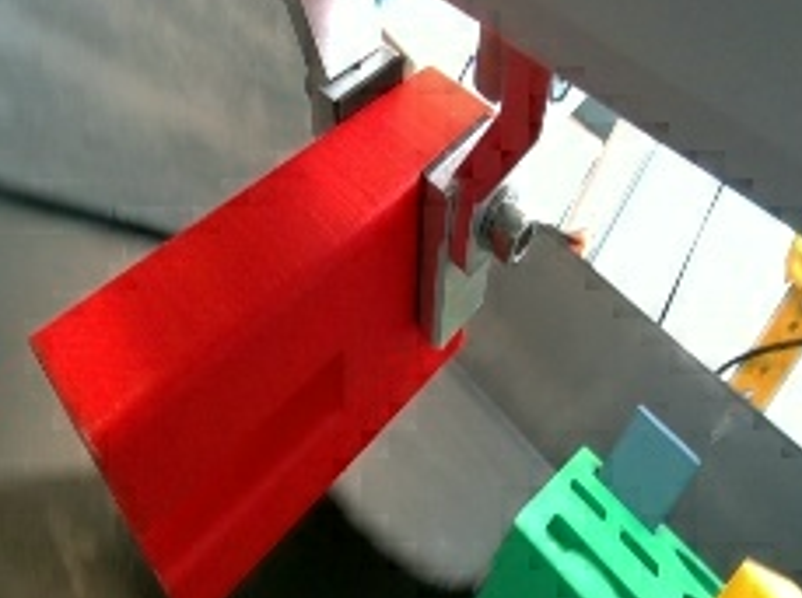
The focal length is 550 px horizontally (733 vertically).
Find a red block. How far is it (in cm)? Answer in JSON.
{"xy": [218, 386], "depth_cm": 9.9}
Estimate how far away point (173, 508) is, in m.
0.105
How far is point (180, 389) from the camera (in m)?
0.094
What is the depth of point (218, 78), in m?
0.434
